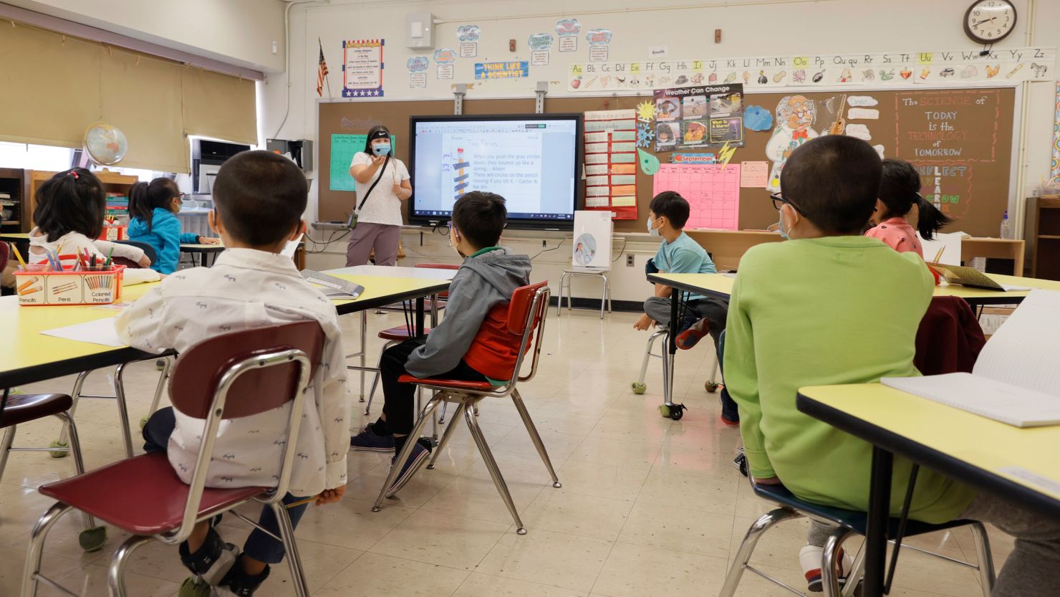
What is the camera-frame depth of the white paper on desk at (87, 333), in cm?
139.7
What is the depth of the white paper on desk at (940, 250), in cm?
413.3
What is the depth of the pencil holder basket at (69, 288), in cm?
172.6
